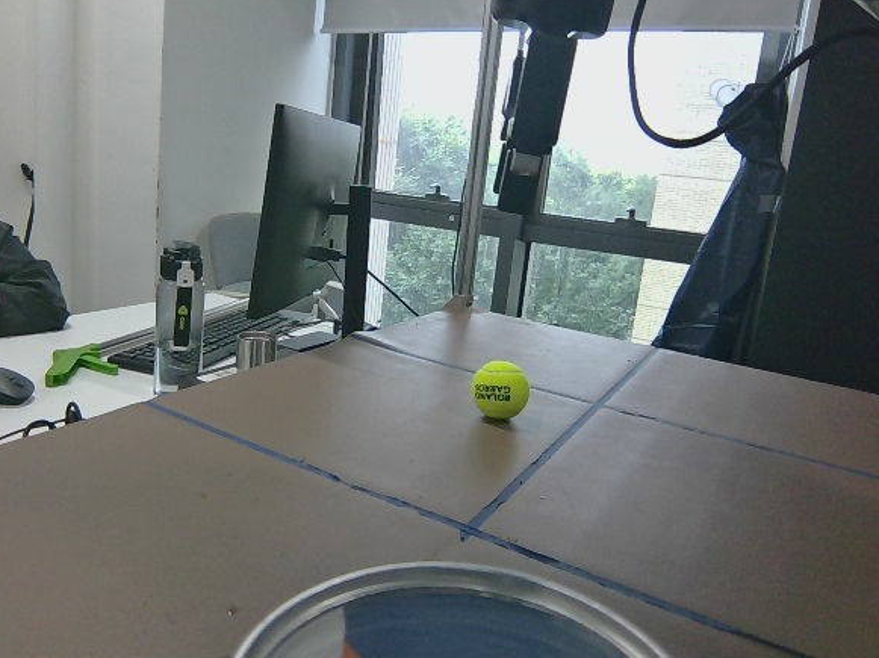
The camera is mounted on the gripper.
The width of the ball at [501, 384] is 6.4 cm.
